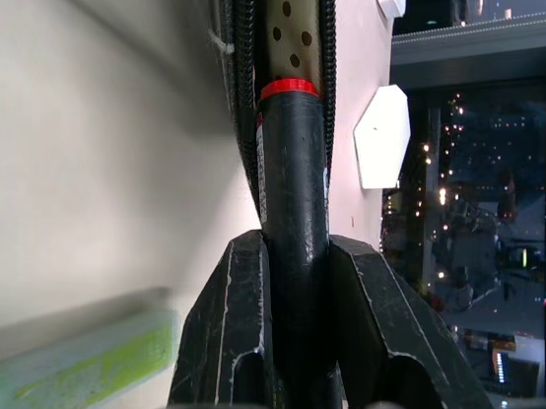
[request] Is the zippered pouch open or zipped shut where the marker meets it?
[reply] The pouch is unzipped and open there.
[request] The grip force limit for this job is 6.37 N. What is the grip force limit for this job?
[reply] The grip force limit is 6.37 N.
[request] Of the point at (x=307, y=375) and the point at (x=131, y=298), which has the smaller depth?
[reply] the point at (x=307, y=375)
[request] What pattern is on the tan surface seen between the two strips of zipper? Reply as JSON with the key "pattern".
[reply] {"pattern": "dark polka dots"}
[request] camera to the spot at (x=293, y=176) distance pls
Answer in centimeters.
[reply] about 9.2 cm
[request] Which sits closer to the camera, the point at (x=393, y=298) or the point at (x=95, y=331), in this frame?
[reply] the point at (x=393, y=298)
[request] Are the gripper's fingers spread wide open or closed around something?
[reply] The gripper is closed around a black marker.
